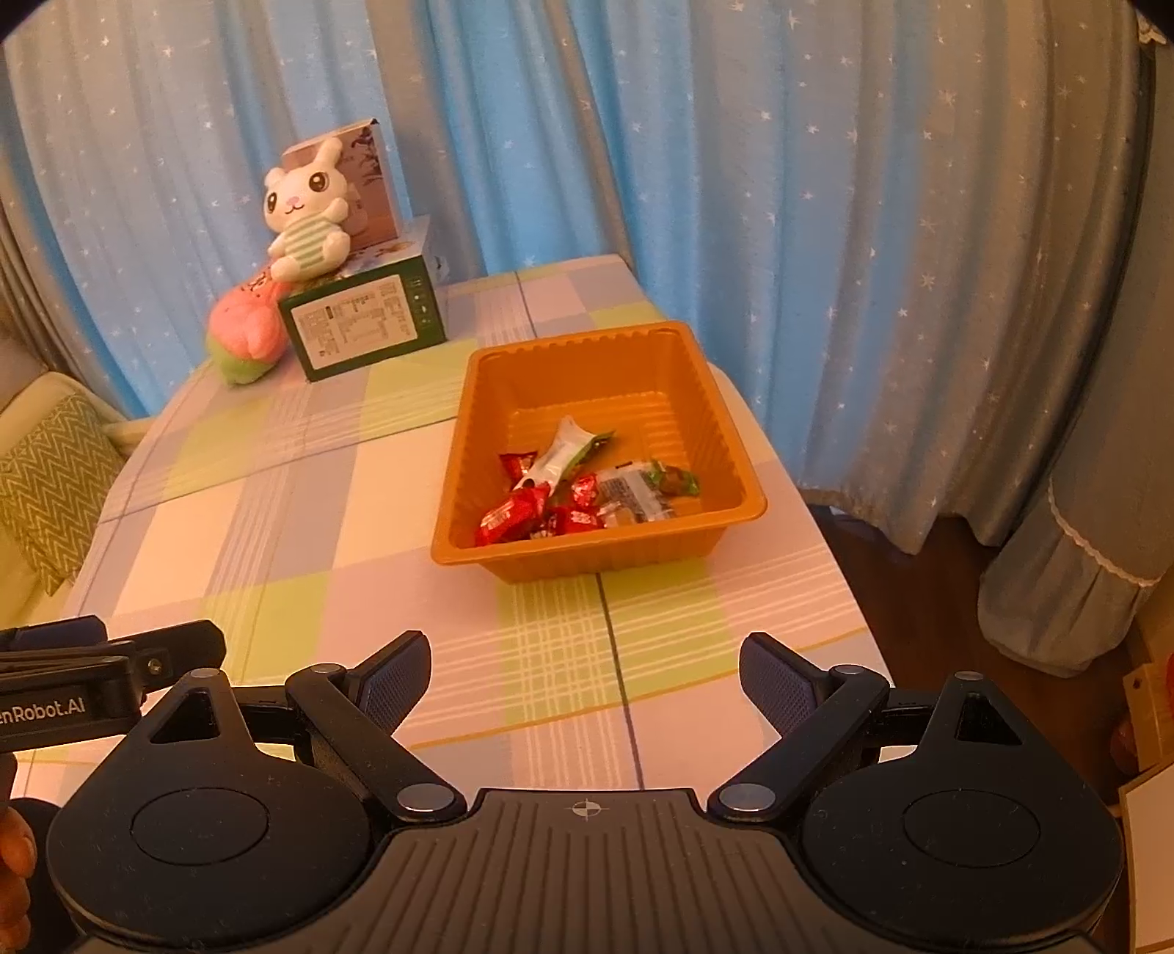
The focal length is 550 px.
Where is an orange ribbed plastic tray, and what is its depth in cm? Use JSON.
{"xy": [642, 382], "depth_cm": 53.2}
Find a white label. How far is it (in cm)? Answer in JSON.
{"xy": [365, 319], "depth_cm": 62.8}
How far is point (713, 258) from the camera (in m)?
0.900
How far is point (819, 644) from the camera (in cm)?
32.4
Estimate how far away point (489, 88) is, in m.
0.700
